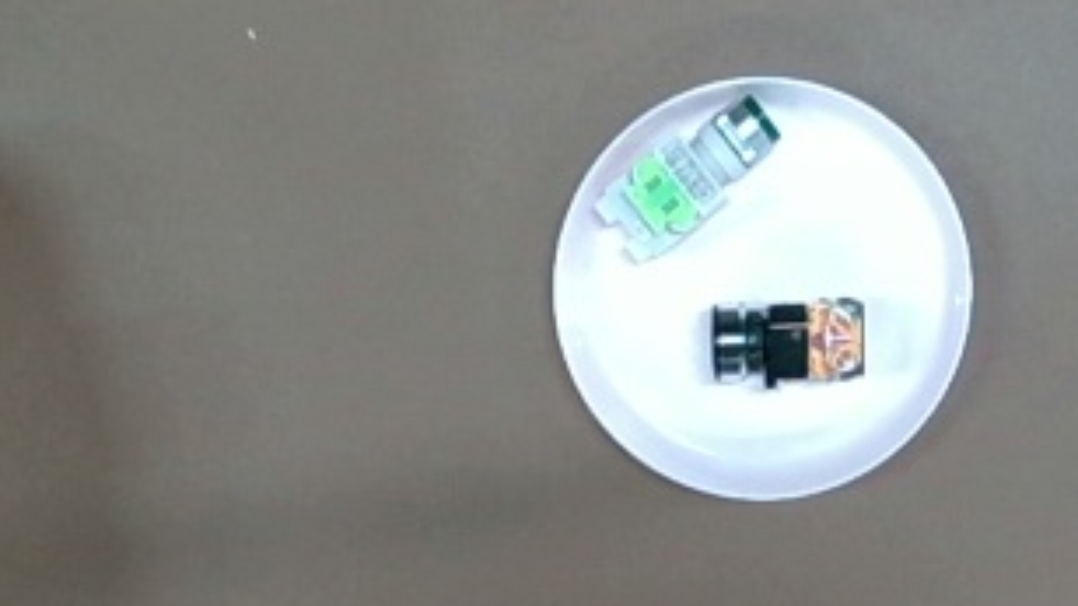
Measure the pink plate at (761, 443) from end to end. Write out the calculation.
Actual size ≈ 18.5 cm
Opposite edges: (763, 78), (763, 499)
Apparent size = 499 − 78 = 421 px
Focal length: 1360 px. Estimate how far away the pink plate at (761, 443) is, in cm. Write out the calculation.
Depth = focal length × actual size / apparent size = 1360 × 18.5 / 421 = 59.8 cm
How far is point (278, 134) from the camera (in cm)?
61.1
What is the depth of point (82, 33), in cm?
60.7
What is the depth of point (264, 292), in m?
0.62
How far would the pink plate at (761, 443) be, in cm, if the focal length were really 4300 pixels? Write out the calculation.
Depth = focal length × actual size / apparent size = 4300 × 18.5 / 421 = 189.0 cm
